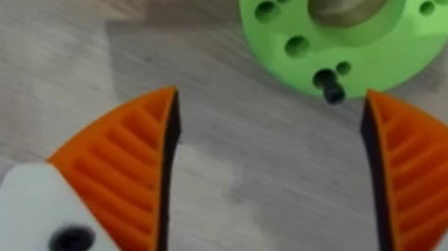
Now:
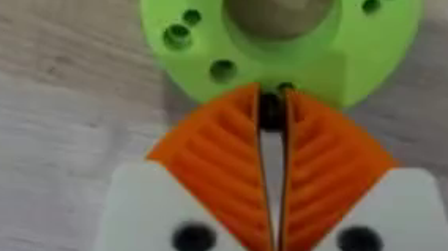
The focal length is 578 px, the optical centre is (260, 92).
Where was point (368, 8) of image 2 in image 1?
[423, 9]
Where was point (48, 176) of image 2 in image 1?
[88, 98]
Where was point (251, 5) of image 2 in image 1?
out of view
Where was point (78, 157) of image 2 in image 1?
[123, 86]
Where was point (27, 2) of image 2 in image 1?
out of view
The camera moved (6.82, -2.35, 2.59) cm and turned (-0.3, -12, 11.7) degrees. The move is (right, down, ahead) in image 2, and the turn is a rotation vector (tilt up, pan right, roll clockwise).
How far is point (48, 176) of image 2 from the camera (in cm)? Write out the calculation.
Match in image 1: (88, 98)
Lens distortion: small
Corrected for the turn = (88, 98) rotated by (0.3, 12, -11.7) degrees = (217, 116)
Parallax in x = 217 - 48 = 169 px
Pixels from centre = 217 - 260 = -43 px
Depth = (focal length * move right - pixels from centre * move ahead) / parallax = (578 * 6.82 - (-43) * 2.59) / 169 = (3941.96 - (-111.37)) / 169 = 4053.33 / 169 = 24.0 cm
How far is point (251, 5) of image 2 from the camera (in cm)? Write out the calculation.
Match in image 1: out of view, so can't triangulate
Estimated depth ≈ 20.2 cm
